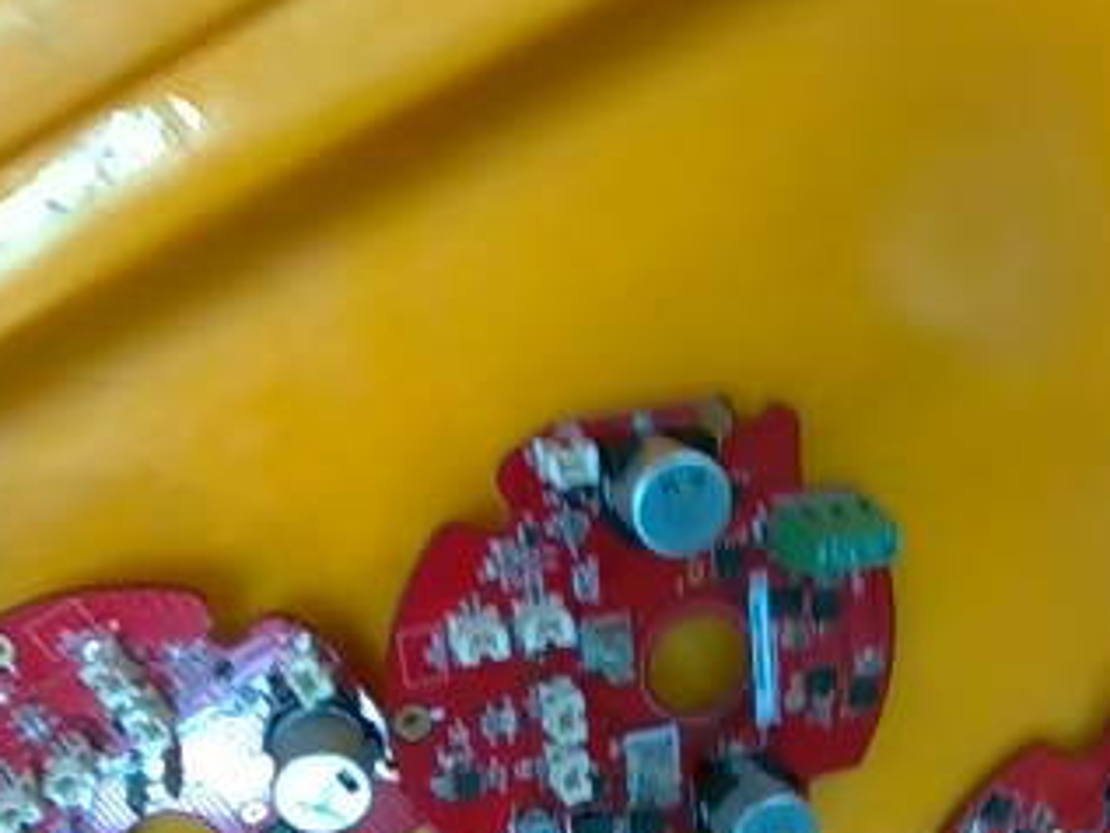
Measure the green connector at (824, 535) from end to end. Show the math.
Actual size ≈ 2.0 cm
Edge pixels: (768, 535), (898, 535)
Size in pixels = 898 - 768 = 130 px
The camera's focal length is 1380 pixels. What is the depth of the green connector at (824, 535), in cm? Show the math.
Depth = focal length · actual size / size in pixels = 1380 · 2.0 / 130 = 21.2 cm
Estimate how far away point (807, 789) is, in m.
0.246
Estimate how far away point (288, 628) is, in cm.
22.3
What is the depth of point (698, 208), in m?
0.215
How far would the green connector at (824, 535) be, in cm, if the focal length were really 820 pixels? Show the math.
Depth = focal length · actual size / size in pixels = 820 · 2.0 / 130 = 12.6 cm
